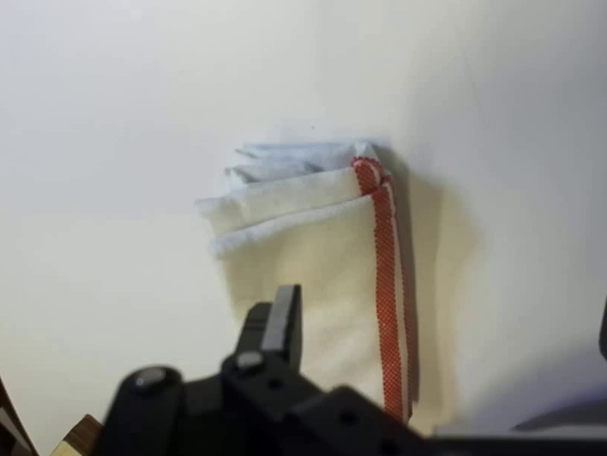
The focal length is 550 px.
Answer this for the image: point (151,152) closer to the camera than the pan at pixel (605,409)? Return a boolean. False
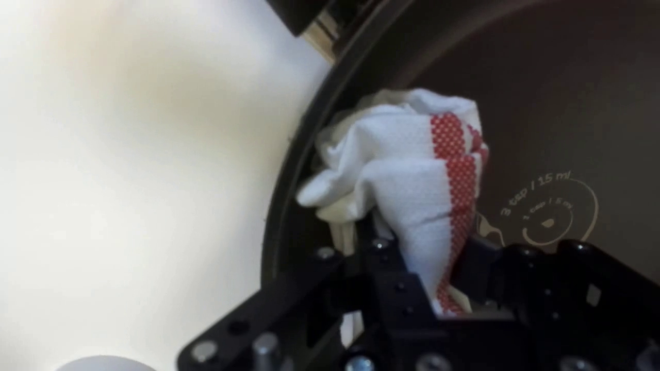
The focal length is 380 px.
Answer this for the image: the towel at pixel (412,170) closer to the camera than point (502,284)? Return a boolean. False
